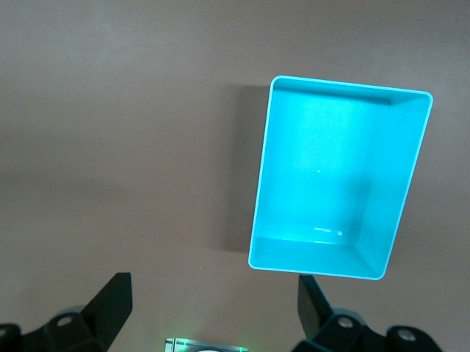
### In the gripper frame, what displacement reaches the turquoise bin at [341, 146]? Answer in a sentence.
The TCP reaches the turquoise bin at [341, 146] after a tool-frame translation of 21.3 centimetres right, 7.4 centimetres up and 38.1 centimetres forward.

